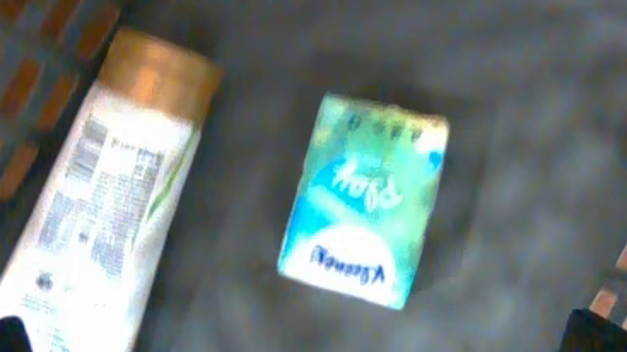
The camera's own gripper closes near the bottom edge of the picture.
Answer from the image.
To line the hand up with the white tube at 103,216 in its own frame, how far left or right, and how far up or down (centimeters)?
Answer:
left by 8.1 cm / down by 5.2 cm
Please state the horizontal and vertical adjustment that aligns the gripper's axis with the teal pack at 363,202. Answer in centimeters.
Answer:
right by 2.4 cm / down by 4.3 cm
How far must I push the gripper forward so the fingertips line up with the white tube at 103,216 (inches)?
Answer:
4.7 in
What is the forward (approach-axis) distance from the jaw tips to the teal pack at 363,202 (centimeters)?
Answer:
11.6 cm
